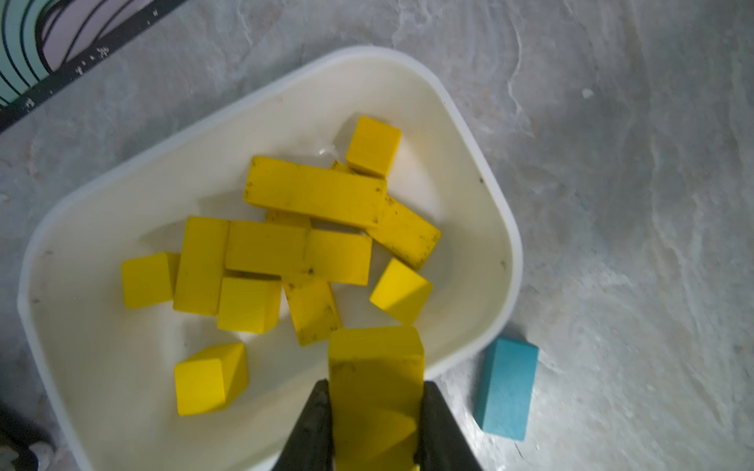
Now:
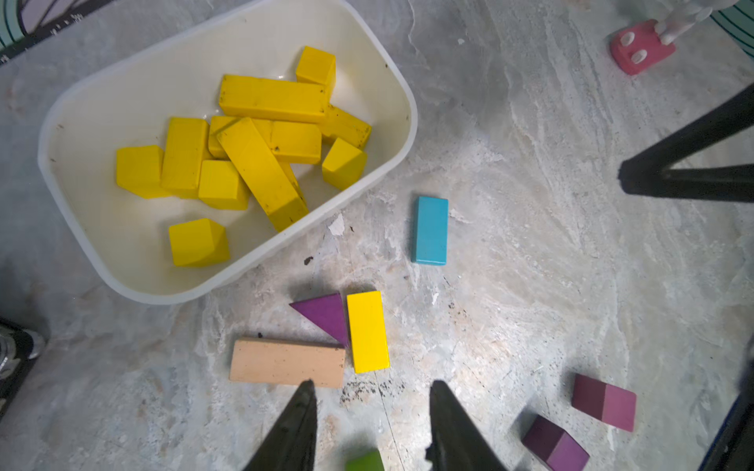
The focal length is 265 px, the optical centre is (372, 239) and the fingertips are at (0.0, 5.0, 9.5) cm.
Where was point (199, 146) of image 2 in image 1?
[219, 258]
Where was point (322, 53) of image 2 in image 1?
[383, 127]
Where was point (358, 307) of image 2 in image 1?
out of view
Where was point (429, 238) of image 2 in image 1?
[505, 401]
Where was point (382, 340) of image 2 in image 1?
out of view
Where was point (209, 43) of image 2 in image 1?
[231, 130]
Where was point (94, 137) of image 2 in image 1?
[93, 251]
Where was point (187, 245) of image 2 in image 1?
[192, 393]
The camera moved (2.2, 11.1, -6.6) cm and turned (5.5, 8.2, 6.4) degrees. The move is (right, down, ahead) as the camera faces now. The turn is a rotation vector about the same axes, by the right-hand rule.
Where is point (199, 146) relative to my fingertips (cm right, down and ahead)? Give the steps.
In image 1: (219, 258)
Lens distortion: small
Corrected for the turn = (219, 258) rotated by (-5.5, -8.2, -6.4) degrees = (166, 308)
Parallax in y = 308 - 146 = 162 px
Pixels from centre = 308 - 239 = 69 px
Depth = (focal length * move down - pixels from centre * move ahead) / parallax = (265 * 11.1 - 69 * (-6.6)) / 162 = (2941.5 - (-455.4)) / 162 = 3396.9 / 162 = 21.0 cm
Right of the camera ≈ -13.7 cm
Down from the camera ≈ -6.9 cm
From the fingertips = (right, down, depth) - fingertips = (-13.7, -6.9, 21.0) - (0.0, 5.0, 9.5) = (-13.7, -11.9, 11.5) cm
If I closed now, would that point be between the fingertips? no
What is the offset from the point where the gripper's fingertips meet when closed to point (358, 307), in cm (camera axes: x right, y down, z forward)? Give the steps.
In image 1: out of view, so can't triangulate
Depth ≈ 22.7 cm
Right of the camera ≈ -1.2 cm
Down from the camera ≈ 5.4 cm
From the fingertips = (right, down, depth) - fingertips = (-1.2, 5.4, 22.7) - (0.0, 5.0, 9.5) = (-1.2, 0.4, 13.2) cm
If I closed now, would that point be between the fingertips? no
